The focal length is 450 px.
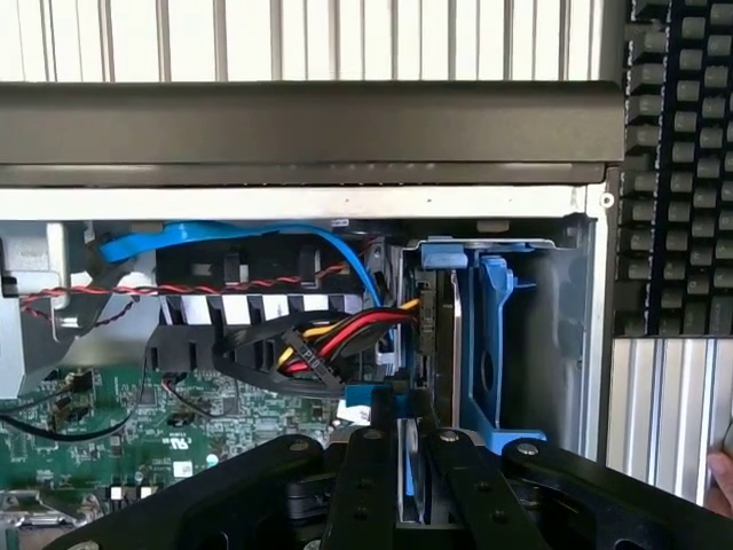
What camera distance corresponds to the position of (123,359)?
0.32m

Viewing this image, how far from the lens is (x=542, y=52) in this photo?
1.046ft

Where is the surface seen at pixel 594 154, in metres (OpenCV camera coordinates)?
(0.078, -0.043, 0.152)

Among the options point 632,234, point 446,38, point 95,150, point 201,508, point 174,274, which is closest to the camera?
point 201,508

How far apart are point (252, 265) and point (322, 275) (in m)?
0.04

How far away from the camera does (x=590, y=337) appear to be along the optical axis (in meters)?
0.16

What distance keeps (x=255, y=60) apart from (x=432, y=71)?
4.95 inches

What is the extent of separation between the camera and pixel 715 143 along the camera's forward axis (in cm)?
28.9

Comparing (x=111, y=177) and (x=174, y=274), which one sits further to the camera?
(x=174, y=274)

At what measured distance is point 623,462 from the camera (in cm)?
34.9

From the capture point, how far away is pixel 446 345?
179mm

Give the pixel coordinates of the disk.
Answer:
(410, 470)

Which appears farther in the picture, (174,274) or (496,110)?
(174,274)

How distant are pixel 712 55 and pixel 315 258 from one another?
11.28 inches

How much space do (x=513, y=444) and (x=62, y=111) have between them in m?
0.17

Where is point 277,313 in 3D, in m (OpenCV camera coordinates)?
(-0.045, 0.017, 0.231)

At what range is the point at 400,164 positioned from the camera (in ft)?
0.50

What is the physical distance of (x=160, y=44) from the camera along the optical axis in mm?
317
